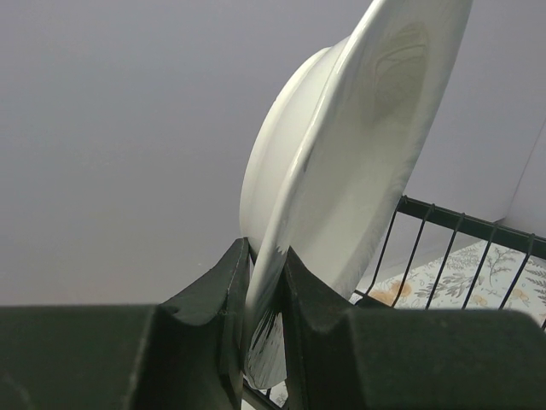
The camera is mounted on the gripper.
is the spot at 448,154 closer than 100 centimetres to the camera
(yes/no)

Yes

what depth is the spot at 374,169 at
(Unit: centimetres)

I'd estimate 22.5 centimetres.

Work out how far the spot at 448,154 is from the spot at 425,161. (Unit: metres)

Straight line: 0.038 metres.

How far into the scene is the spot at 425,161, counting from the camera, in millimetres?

The depth is 448 millimetres.

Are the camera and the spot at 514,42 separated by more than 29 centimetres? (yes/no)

Yes

